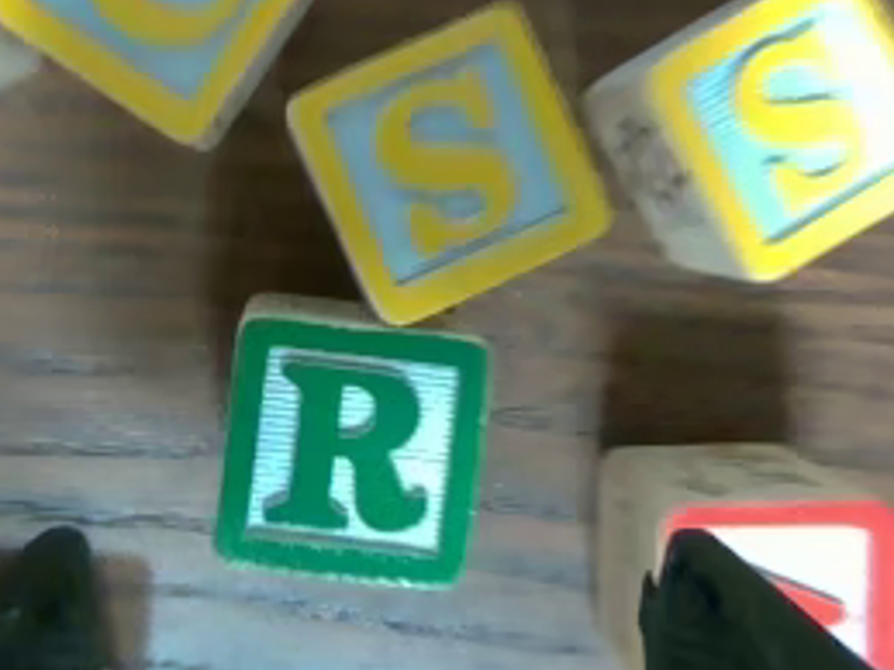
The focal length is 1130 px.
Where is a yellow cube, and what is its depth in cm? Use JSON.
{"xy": [436, 132], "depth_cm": 13.2}
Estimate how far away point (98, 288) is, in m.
0.159
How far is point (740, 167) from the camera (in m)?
0.134
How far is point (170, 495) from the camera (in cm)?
16.0
